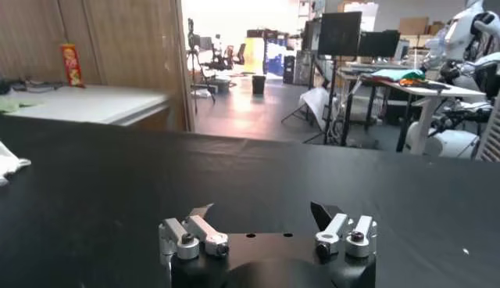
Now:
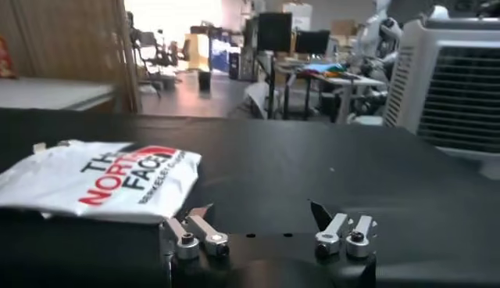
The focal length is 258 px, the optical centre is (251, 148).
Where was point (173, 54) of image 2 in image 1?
[228, 58]
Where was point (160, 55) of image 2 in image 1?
[216, 60]
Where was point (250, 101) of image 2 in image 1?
[306, 108]
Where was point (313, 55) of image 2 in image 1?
[379, 58]
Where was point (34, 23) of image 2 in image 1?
[103, 33]
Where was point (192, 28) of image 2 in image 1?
[249, 32]
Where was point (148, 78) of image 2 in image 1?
[204, 82]
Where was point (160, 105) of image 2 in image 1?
[214, 109]
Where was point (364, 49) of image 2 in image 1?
[447, 50]
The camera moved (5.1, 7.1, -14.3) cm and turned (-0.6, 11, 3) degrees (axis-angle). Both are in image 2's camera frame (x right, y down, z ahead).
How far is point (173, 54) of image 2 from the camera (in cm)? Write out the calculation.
Match in image 1: (228, 58)
Lens distortion: small
Corrected for the turn = (228, 58) rotated by (0.6, -11, -3) degrees = (171, 54)
Disparity in x = 171 - 173 = -2 px, too small to triangulate
Depth by eye ≈ 606.9 cm
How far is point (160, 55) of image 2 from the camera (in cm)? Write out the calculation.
Match in image 1: (216, 60)
Lens distortion: small
Corrected for the turn = (216, 60) rotated by (0.6, -11, -3) degrees = (158, 56)
Disparity in x = 158 - 160 = -2 px, too small to triangulate
Depth by eye ≈ 593.9 cm
